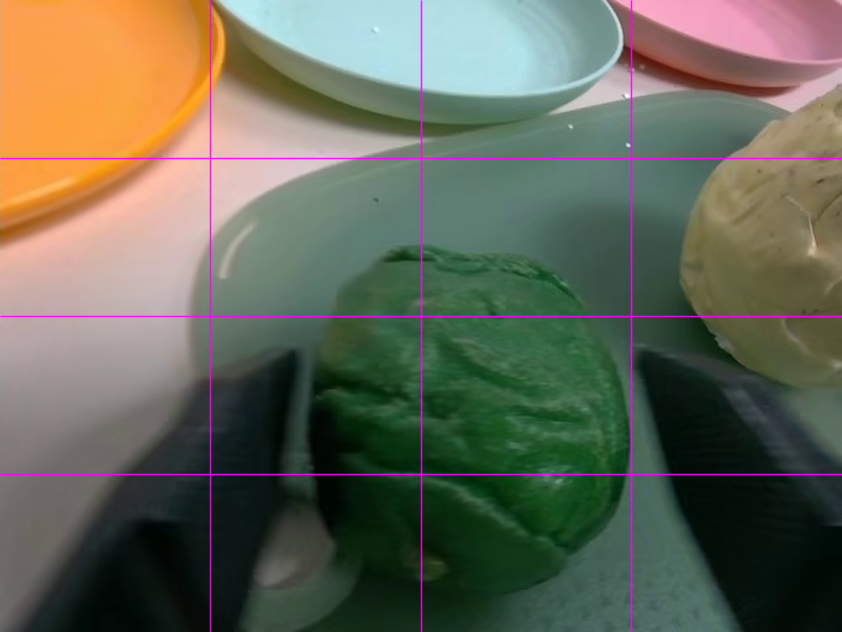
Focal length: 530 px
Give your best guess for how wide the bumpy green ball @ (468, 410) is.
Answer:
About 0.051 metres, judging by the image.
